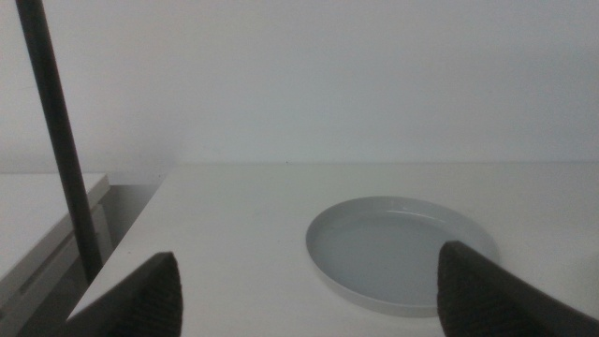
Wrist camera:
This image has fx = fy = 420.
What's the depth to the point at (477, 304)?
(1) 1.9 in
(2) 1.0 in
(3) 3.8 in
3
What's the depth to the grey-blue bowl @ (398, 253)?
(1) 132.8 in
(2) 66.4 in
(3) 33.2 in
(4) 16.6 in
4
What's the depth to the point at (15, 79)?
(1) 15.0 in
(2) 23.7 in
2
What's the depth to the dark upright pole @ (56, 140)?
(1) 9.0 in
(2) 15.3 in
2
